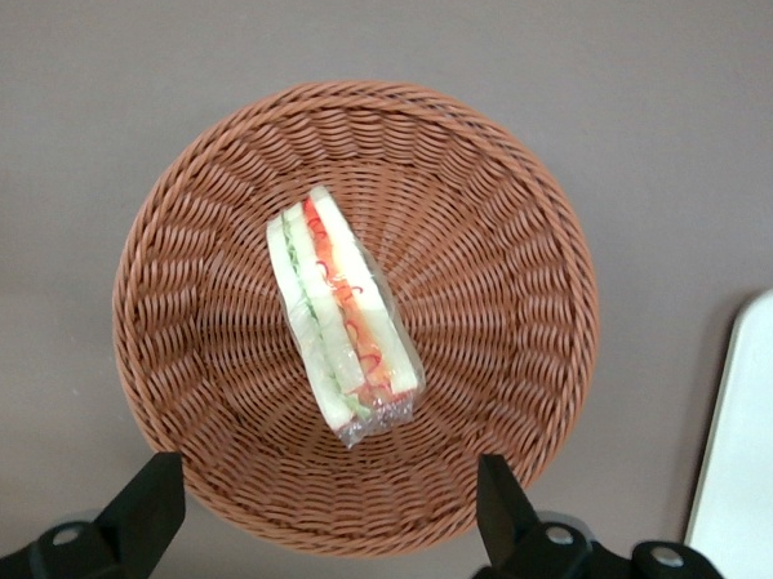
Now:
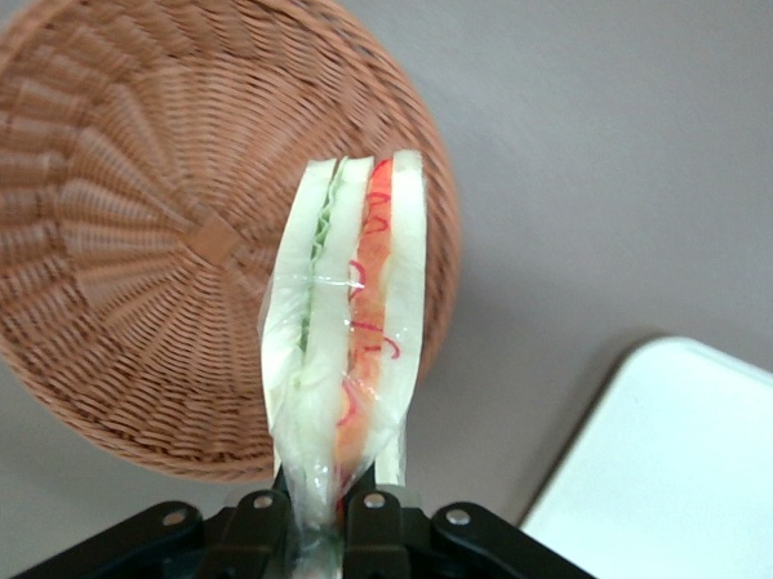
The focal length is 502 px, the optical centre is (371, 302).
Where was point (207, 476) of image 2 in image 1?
[411, 546]
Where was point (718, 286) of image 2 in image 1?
out of view
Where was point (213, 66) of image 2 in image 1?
[319, 173]
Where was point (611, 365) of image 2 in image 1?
[724, 332]
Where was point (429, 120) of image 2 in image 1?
[540, 164]
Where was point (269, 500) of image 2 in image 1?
on the gripper
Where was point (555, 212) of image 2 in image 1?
[637, 214]
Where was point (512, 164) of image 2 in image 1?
[590, 185]
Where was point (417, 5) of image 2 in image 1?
[476, 80]
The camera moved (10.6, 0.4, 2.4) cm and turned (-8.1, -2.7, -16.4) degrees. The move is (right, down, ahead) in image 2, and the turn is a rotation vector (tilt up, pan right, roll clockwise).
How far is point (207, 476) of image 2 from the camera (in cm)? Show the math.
Same point in image 1: (411, 546)
Lens distortion: small
Corrected for the turn = (411, 546) rotated by (8.1, 2.7, 16.4) degrees = (375, 469)
Shift in x = 375 − 207 = 168 px
Pixels from centre = 375 − 371 = 4 px
Depth = (focal length × move right − pixels from centre × move ahead) ÷ shift = (502 × 10.6 − 4 × 2.4) ÷ 168 = (5321.2 − 9.6) ÷ 168 = 5311.6 ÷ 168 = 31.6 cm
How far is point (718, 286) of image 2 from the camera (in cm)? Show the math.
Same point in image 1: out of view, so can't triangulate
Depth ≈ 31.1 cm
